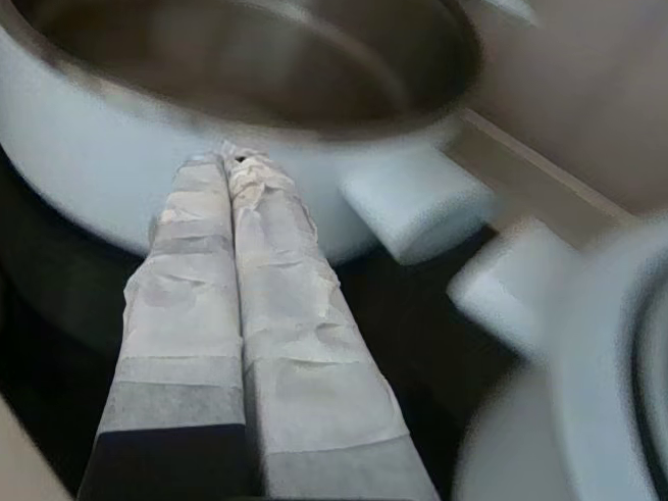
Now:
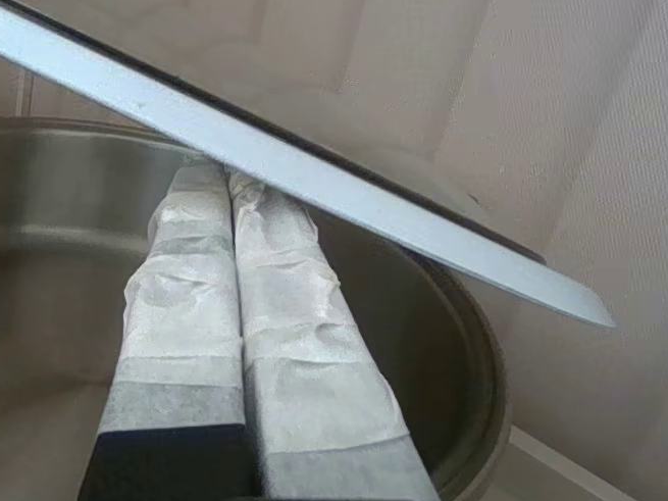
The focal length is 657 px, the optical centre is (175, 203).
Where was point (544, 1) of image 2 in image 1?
out of view
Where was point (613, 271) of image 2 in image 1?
[586, 18]
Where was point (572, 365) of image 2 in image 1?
[546, 87]
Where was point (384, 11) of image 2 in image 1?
out of view
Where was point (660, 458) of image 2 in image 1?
[590, 147]
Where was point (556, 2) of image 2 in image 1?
out of view
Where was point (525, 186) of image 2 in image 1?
out of view
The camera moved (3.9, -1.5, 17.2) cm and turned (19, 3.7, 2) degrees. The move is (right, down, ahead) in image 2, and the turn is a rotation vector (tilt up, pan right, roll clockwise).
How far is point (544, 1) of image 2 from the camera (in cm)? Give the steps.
Match in image 1: out of view, so can't triangulate
Depth by eye ≈ 34.3 cm
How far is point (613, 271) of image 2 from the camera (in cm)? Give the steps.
Match in image 1: (586, 18)
Lens distortion: small
Without the rotation = (586, 18) rotated by (-19, -3.7, -2) degrees = (512, 231)
Parallax in x = 512 − 613 = -101 px
Pixels from centre = 512 − 175 = 337 px
Depth = (focal length × move right − pixels from centre × move ahead) ÷ parallax = (657 × 3.9 − 337 × 17.2) ÷ (-101) = (2562.3 − 5796.4) ÷ (-101) = -3234.1 ÷ (-101) = 32.0 cm
